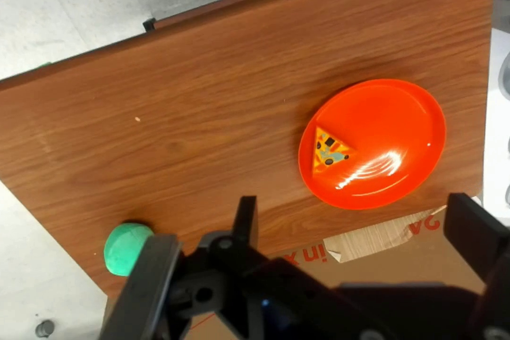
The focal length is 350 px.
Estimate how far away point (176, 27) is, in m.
0.354
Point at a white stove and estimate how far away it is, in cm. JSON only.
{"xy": [496, 182], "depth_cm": 94.0}
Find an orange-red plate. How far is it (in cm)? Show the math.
Pixel: (390, 113)
Edges: (302, 179), (441, 109)
Span in the image = sqrt((441 - 302)^2 + (179 - 109)^2) = 156 px
Physical span: about 19.1 cm
Distance = focal length * physical span / span in the image = 350 * 19.1 / 156 = 42.9 cm
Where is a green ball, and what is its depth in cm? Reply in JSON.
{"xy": [123, 252], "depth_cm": 43.0}
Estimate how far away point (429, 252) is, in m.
0.548
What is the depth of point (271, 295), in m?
0.085
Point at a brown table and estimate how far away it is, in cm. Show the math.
Pixel: (187, 104)
Edges: (14, 194), (486, 65)
Span in the image = sqrt((486 - 14)^2 + (194 - 65)^2) = 489 px
Physical span: about 59.1 cm
Distance = focal length * physical span / span in the image = 350 * 59.1 / 489 = 42.3 cm
